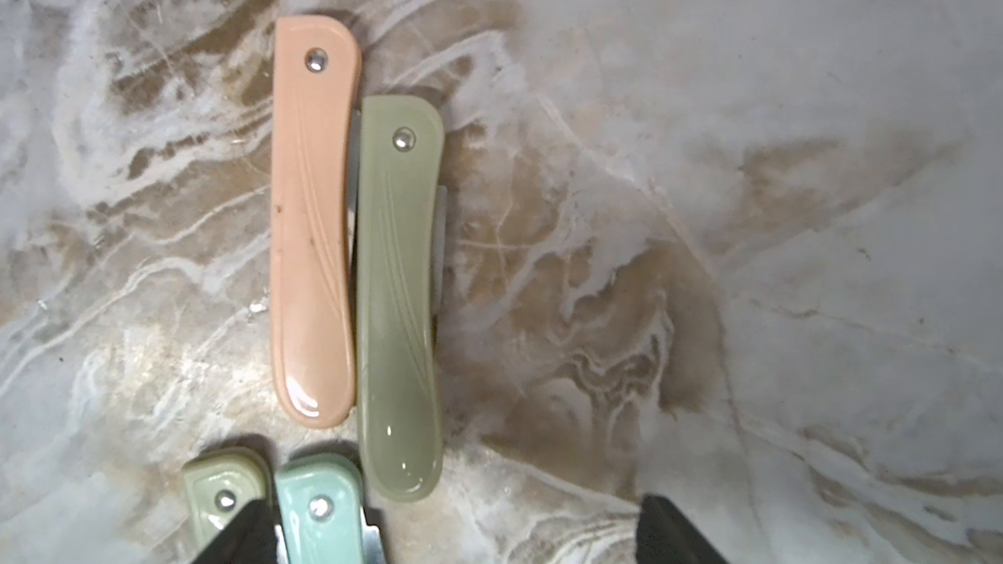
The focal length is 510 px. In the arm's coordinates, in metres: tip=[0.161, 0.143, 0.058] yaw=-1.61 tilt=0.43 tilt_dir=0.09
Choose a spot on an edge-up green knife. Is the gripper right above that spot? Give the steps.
Edge-up green knife: pixel (401, 139)
Where the gripper would land: (471, 422)
Gap right in the image: about -0.018 m
Gap up in the image: about 0.071 m
Image right, in the arm's axes = (cos(yaw), sin(yaw)) = (cos(-1.61), sin(-1.61)) = (-0.039, -0.999)
Image up, in the arm's axes = (-sin(yaw), cos(yaw)) = (0.999, -0.039)
Move = gap right * image right + gap up * image up = -0.018 * (-0.039, -0.999) + 0.071 * (0.999, -0.039) = (0.072, 0.015) m
Goal = tip + move = (0.161, 0.143) + (0.072, 0.015) = (0.233, 0.158) m
Distance to move = sqrt(0.072^2 + 0.015^2) = 0.074 m
Lined up (within 0.02 m)? 0.074 >= 0.02, so no
